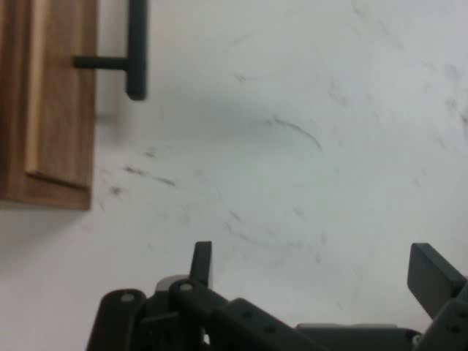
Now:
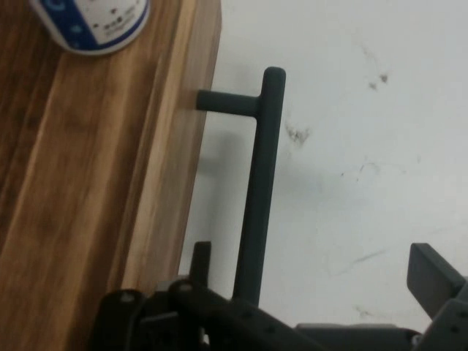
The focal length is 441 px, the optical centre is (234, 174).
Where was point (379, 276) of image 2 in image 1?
[251, 58]
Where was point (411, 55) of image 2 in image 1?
out of view
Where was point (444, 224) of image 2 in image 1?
[299, 15]
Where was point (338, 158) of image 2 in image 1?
out of view
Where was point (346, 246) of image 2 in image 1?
[226, 40]
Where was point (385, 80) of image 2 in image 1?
out of view
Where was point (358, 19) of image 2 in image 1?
out of view
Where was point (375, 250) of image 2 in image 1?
[248, 40]
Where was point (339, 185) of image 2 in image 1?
out of view
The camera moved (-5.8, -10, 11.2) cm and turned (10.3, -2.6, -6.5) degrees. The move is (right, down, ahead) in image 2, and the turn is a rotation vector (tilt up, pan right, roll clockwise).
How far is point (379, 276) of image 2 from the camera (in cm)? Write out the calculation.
Same point in image 1: (251, 58)
Lens distortion: small
Corrected for the turn = (251, 58) rotated by (-10.3, 2.6, 6.5) degrees = (279, 143)
Disparity in y = 143 - 276 = -133 px
Pixels from centre = 143 - 174 = -31 px
Depth = (focal length * move down - pixels from centre * move ahead) / disparity = (441 * (-10) - (-31) * 11.2) / (-133) = (-4410 - (-347.2)) / (-133) = -4062.8 / (-133) = 30.5 cm
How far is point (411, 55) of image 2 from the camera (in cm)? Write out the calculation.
Same point in image 1: out of view, so can't triangulate
Depth ≈ 37.0 cm
